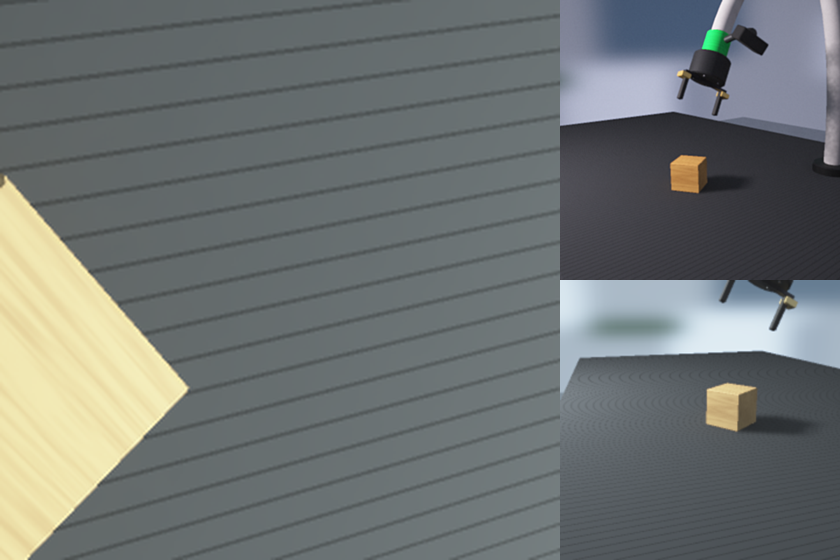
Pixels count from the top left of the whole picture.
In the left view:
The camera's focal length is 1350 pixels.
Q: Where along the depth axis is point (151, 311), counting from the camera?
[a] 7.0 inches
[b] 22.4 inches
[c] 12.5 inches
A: [c] 12.5 inches
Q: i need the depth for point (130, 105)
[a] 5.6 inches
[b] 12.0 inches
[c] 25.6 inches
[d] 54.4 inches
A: [b] 12.0 inches
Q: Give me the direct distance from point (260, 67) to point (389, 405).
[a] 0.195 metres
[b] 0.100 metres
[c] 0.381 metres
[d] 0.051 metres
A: [b] 0.100 metres
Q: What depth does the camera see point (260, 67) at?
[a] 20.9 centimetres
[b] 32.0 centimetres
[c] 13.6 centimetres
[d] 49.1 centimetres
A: [b] 32.0 centimetres
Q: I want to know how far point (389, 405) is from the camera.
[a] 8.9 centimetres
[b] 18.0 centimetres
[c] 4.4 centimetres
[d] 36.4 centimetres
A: [d] 36.4 centimetres
